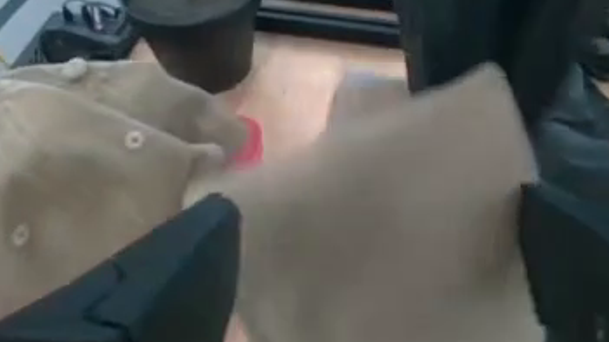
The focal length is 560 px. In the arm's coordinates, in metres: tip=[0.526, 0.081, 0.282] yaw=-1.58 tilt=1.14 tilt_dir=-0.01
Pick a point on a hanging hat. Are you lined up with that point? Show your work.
Hanging hat: at (391, 217)
Going straight down, the gripper lands at: (375, 201)
Offset right in the image ≈ 0.003 m
Offset up in the image ≈ -0.004 m
Image right, in the arm's axes = (cos(yaw), sin(yaw)) = (cos(-1.58), sin(-1.58)) = (-0.009, -1.000)
Image up, in the arm's axes = (-sin(yaw), cos(yaw)) = (1.000, -0.009)
Move = offset right × image right + offset up × image up = 0.003 × (-0.009, -1.000) + (-0.004) × (1.000, -0.009) = (-0.004, -0.003) m
Target = tip + move = (0.526, 0.081) + (-0.004, -0.003) = (0.522, 0.078) m
Distance to move = √((-0.004)² + (-0.003)²) = 0.005 m
Lined up (within 0.02 m)? 0.005 < 0.02, so yes
